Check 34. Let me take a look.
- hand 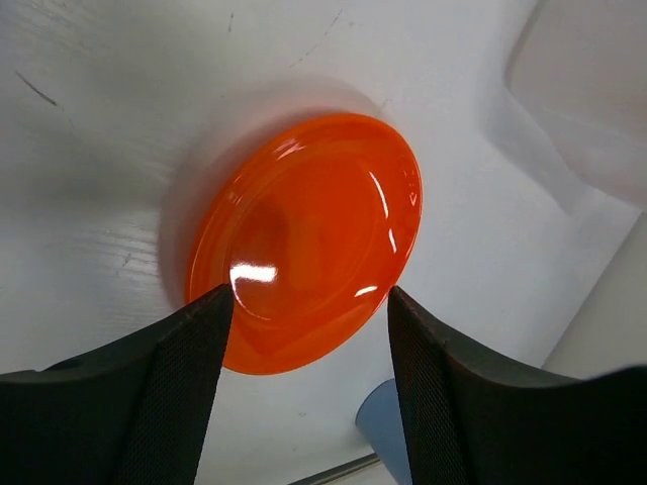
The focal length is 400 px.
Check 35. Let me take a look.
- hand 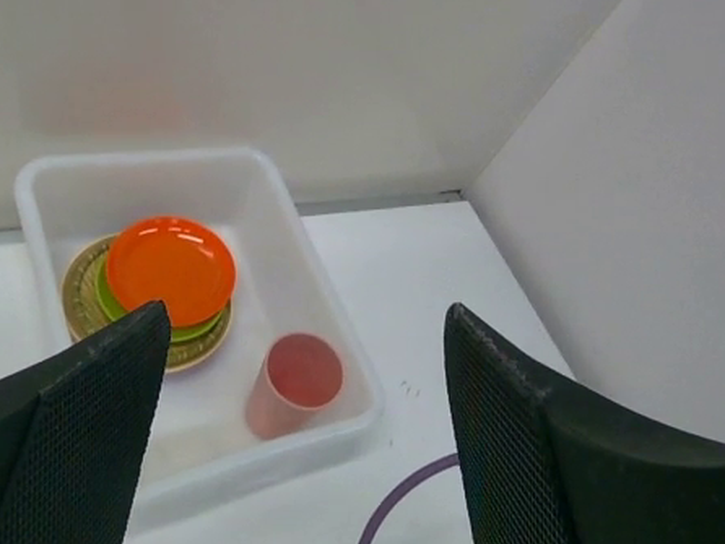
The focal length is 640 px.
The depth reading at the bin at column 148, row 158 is 0.746 m.
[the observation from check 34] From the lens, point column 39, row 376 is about 0.062 m away.
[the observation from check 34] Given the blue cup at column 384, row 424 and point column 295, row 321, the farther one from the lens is the blue cup at column 384, row 424.
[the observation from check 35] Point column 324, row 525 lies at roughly 0.719 m from the camera.
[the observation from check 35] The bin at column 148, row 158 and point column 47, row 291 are 0.216 m apart.
